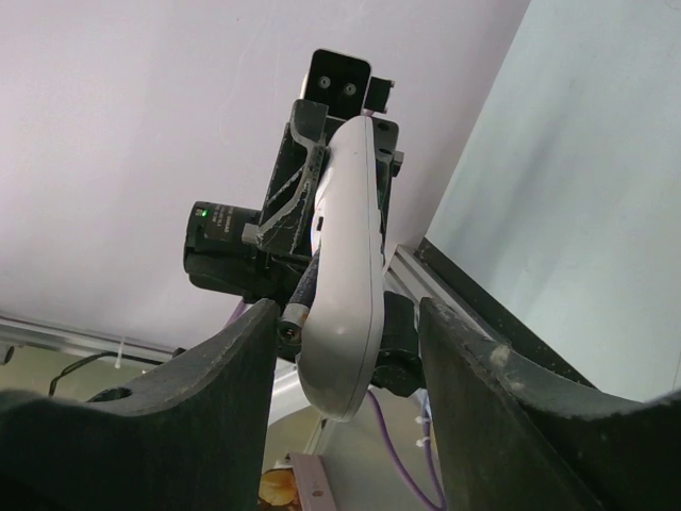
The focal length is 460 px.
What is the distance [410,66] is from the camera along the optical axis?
2.234 feet

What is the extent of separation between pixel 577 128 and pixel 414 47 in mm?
312

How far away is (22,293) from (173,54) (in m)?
0.41

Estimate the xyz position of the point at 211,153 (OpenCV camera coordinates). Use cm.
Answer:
(-18.7, -14.7, 66.5)

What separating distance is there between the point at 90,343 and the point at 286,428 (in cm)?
40.7

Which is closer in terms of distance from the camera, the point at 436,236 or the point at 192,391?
the point at 192,391

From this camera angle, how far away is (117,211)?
2.182ft

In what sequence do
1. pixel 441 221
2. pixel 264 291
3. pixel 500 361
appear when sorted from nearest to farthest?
pixel 500 361
pixel 264 291
pixel 441 221

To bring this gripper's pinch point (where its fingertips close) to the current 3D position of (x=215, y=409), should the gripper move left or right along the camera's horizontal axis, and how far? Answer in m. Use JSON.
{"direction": "left", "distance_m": 0.024}

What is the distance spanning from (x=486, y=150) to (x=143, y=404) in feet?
1.99

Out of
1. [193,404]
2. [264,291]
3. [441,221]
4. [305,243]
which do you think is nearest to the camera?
[193,404]

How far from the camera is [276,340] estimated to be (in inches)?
5.30

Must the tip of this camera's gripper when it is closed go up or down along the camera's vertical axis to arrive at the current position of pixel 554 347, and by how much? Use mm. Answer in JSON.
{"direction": "down", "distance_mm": 64}

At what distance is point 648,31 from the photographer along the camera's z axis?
0.40m

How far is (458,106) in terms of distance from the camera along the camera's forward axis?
28.10 inches

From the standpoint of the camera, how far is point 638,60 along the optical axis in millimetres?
402

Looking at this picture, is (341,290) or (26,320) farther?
(26,320)

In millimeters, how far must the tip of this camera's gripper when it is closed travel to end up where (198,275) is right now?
223

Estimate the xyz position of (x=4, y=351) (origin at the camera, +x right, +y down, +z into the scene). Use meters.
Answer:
(-0.492, 0.141, 0.673)

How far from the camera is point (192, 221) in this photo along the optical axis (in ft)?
1.09

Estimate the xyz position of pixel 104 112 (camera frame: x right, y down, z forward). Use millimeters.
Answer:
(-317, -192, 618)

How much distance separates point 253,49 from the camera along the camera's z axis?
0.63 meters

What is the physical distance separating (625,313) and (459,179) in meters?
0.35

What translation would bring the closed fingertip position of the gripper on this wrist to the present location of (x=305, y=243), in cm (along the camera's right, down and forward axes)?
(-2.1, -2.4, 9.5)

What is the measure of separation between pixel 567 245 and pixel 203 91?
50.5 cm

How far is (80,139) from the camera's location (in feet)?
2.04
